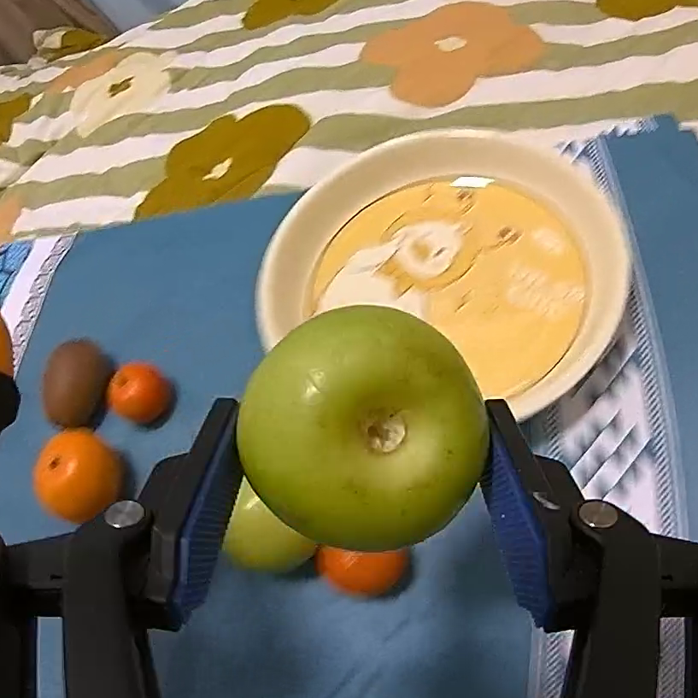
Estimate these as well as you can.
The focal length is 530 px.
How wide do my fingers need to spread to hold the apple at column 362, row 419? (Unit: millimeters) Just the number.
48
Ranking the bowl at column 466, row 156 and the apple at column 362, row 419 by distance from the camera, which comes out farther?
bowl
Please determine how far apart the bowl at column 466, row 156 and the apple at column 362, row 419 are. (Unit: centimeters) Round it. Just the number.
27
